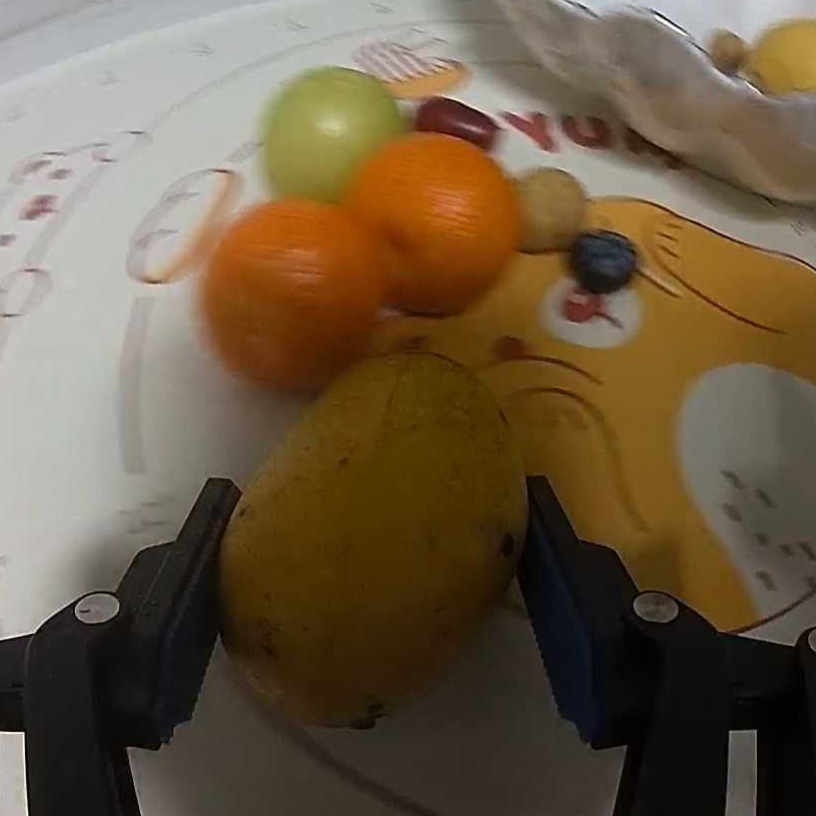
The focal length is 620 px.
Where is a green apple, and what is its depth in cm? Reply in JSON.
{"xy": [328, 116], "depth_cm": 16.9}
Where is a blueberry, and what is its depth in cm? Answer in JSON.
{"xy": [601, 256], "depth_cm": 16.9}
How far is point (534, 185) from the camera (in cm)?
17.4
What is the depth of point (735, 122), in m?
0.158
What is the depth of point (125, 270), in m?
0.184
